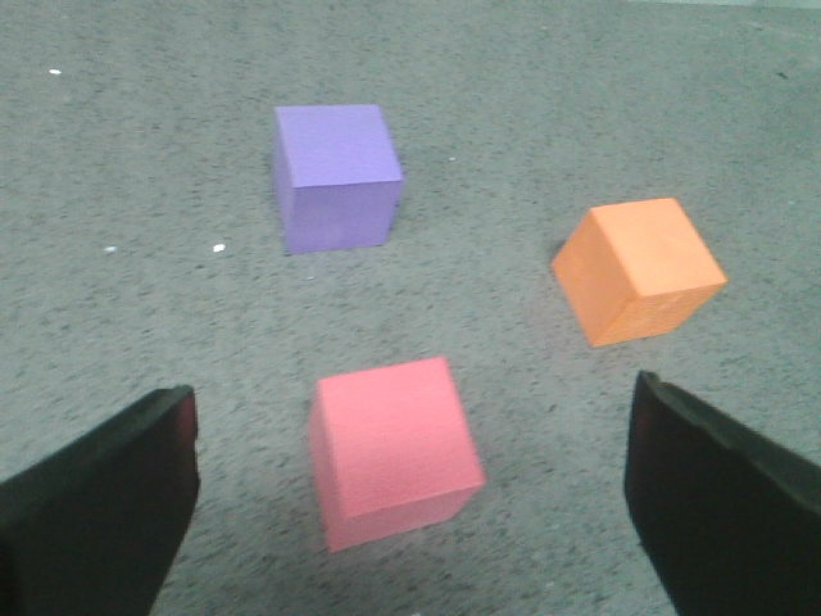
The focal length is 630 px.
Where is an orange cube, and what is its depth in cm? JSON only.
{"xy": [634, 268], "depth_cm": 34.2}
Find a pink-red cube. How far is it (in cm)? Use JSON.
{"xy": [398, 465], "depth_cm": 25.5}
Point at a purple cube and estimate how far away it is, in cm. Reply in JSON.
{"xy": [338, 172], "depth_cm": 33.7}
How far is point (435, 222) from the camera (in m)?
0.411
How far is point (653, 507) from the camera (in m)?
0.100
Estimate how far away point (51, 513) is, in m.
0.070
